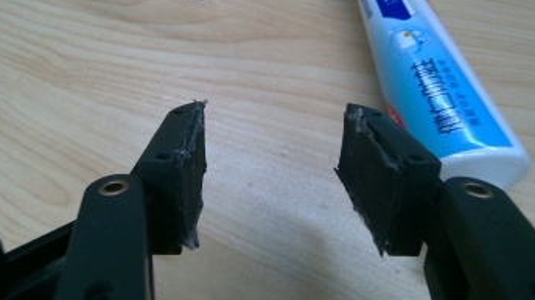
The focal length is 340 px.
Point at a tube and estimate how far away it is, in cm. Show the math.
Location: (440, 106)
Opposite edges: (382, 89), (457, 49)
Apparent size = sqrt((457 - 382)**2 + (89 - 49)**2) = 85 px
Actual size ~ 3.1 cm
Depth = focal length * actual size / apparent size = 340 * 3.1 / 85 = 12.4 cm
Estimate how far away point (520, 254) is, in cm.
5.1
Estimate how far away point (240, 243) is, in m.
0.125
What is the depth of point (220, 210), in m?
0.133
